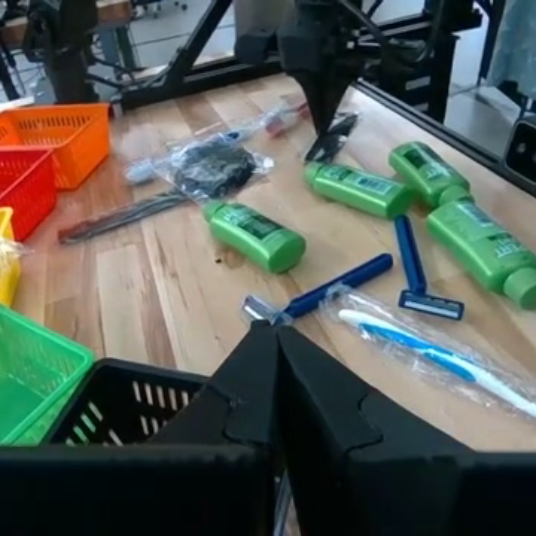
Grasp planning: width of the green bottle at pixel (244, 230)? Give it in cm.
3.4 cm
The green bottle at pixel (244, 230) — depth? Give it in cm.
37.8 cm
